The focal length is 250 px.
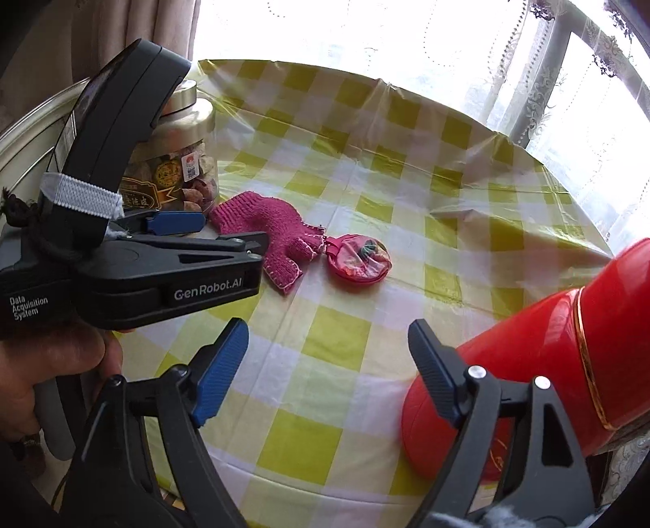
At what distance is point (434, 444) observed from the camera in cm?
12.4

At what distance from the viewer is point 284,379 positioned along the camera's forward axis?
191 mm

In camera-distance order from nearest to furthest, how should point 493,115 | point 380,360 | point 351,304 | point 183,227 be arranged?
point 183,227
point 380,360
point 351,304
point 493,115

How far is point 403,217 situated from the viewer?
37.6cm

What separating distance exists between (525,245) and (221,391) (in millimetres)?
391

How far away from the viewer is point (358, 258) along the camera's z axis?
270 millimetres

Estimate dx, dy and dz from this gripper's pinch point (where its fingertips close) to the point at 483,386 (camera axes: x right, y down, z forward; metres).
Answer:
(0.049, 0.008, -0.067)

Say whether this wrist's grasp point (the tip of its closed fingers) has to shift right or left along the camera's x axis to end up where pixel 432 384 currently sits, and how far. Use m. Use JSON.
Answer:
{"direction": "right", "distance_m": 0.039}

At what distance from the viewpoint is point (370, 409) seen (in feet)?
0.61

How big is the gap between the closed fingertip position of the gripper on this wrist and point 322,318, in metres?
0.11

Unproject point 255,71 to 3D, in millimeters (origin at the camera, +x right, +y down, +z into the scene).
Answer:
(-154, -378, 405)

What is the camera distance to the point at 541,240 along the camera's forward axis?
10.41 inches

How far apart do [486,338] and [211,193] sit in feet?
1.04

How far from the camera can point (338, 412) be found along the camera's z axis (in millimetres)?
180

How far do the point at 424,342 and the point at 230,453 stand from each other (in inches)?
6.82

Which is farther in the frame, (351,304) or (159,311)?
(351,304)

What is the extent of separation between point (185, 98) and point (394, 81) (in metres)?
0.41

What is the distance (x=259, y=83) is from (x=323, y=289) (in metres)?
0.43

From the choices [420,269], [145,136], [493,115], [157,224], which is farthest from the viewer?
[493,115]

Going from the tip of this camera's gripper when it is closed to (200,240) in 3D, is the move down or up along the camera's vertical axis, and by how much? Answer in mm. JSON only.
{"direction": "up", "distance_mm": 43}

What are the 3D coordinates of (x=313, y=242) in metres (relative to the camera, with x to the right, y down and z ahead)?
(-0.017, -0.011, 0.274)

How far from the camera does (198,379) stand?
63mm

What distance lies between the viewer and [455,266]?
324 millimetres

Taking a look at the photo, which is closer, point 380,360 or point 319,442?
point 319,442

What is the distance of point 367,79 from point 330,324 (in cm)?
43.5

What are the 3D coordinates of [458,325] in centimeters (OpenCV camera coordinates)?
(15.4, 8.6, 26.0)

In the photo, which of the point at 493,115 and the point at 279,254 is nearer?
the point at 279,254
